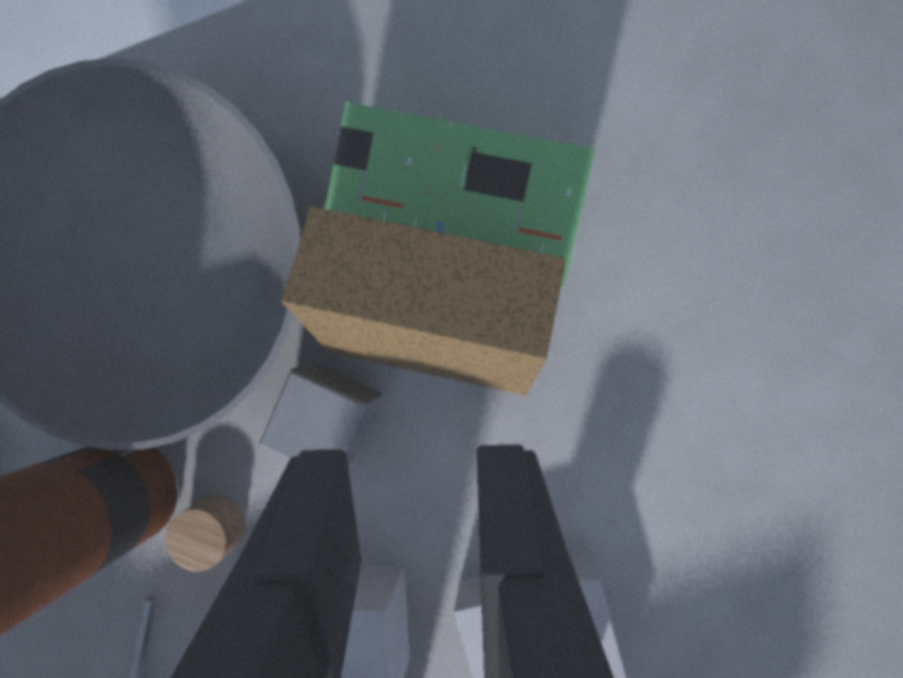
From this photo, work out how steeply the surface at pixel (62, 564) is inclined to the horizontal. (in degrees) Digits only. 90
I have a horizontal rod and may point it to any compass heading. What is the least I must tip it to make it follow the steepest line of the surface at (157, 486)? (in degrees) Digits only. 90
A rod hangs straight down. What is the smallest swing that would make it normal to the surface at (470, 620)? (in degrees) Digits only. 0
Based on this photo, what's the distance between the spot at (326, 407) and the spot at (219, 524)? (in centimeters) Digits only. 8.2
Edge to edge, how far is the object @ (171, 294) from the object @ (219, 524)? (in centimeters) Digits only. 4.2
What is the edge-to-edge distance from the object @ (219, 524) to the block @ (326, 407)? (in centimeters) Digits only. 4.6
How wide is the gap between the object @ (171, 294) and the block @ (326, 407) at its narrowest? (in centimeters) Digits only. 0.9
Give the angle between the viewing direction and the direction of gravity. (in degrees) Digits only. 6
